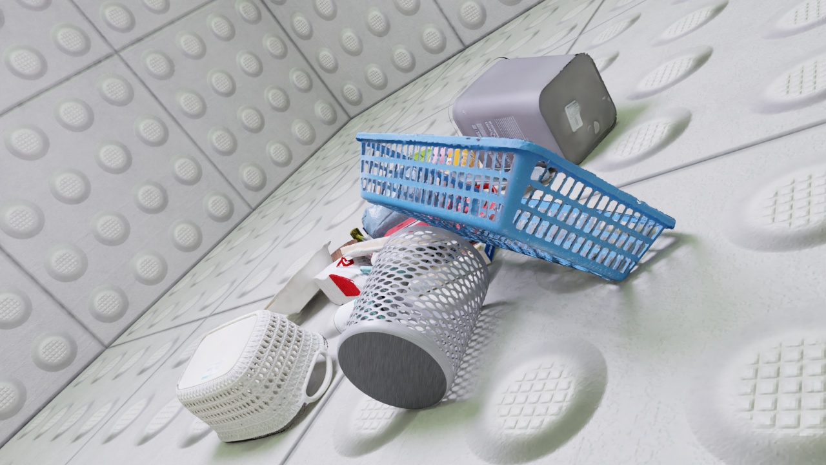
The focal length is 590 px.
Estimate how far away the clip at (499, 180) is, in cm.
109.6
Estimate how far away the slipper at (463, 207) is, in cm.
104.6
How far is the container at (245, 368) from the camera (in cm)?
96.7
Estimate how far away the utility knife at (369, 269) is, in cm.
104.3
